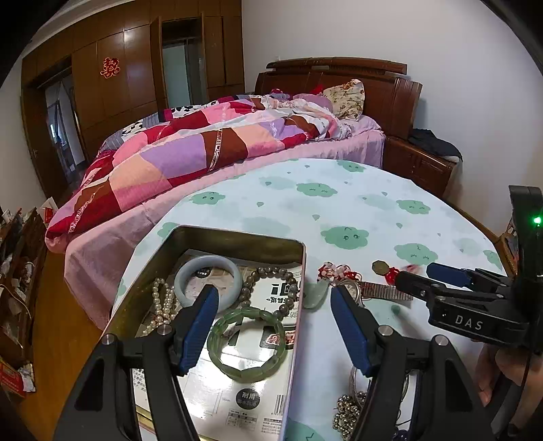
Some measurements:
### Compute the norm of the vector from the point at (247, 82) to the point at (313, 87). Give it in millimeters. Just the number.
1750

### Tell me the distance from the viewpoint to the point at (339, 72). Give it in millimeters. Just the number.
1376

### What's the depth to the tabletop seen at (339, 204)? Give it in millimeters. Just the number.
327

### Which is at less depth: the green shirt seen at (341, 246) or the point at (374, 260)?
No green shirt visible

